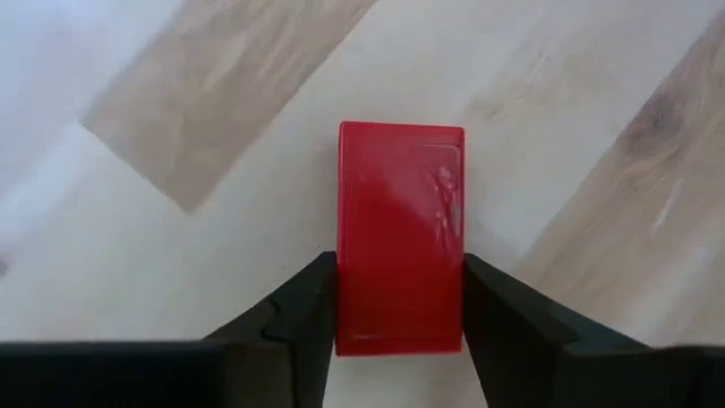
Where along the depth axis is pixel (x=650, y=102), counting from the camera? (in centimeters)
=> About 11.3 centimeters.
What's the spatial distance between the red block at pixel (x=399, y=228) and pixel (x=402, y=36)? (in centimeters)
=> Close to 6.0 centimeters.
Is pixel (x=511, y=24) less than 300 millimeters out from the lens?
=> Yes
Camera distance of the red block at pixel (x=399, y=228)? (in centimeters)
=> The depth is 9.4 centimeters.
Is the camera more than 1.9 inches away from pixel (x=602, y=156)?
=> Yes
